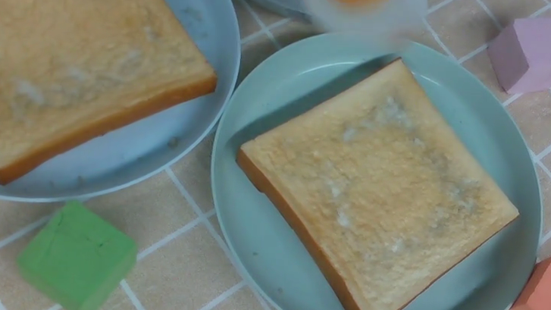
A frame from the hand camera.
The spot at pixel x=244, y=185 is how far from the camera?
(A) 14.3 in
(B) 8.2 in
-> (A)
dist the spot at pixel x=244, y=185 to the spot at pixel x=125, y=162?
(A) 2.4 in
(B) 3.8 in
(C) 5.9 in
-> (A)
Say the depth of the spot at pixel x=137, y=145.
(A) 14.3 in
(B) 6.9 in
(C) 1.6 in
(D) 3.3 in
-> (A)
